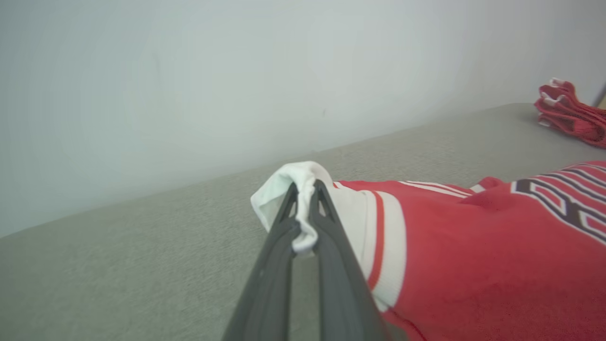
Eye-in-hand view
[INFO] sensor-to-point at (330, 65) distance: 42 cm.
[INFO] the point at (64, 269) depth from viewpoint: 20 cm.
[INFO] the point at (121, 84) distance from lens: 33 cm.
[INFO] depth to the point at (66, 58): 29 cm.
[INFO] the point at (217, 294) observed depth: 17 cm.
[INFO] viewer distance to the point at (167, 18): 30 cm.
